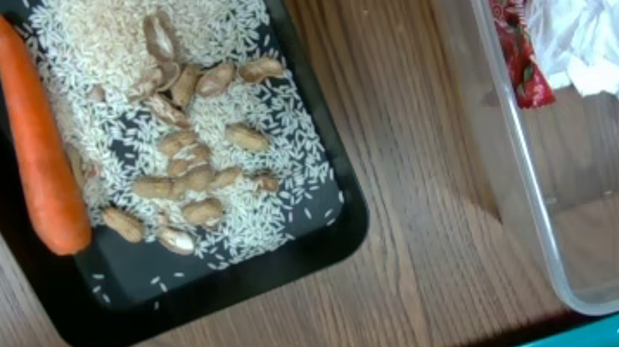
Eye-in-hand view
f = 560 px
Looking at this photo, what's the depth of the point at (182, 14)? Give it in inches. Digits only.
12.2

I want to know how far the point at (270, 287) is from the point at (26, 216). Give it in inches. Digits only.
5.8

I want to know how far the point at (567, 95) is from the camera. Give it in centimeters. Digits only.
33.6

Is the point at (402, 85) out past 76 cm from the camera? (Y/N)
N

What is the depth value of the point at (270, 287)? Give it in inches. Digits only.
13.1

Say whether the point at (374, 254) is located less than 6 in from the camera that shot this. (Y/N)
N

